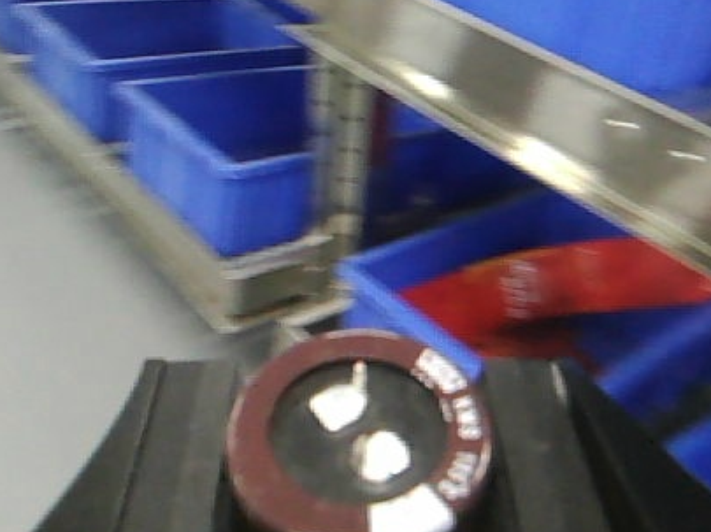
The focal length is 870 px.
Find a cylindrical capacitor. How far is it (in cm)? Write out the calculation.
Location: (360, 434)
Edges: (232, 483), (485, 483)
Size in the image = 485 - 232 = 253 px
Physical size ≈ 2.8 cm
Depth = focal length * physical size / size in the image = 870 * 2.8 / 253 = 9.6 cm
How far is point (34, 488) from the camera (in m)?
1.39
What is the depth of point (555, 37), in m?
0.77
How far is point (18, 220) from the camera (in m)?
1.95
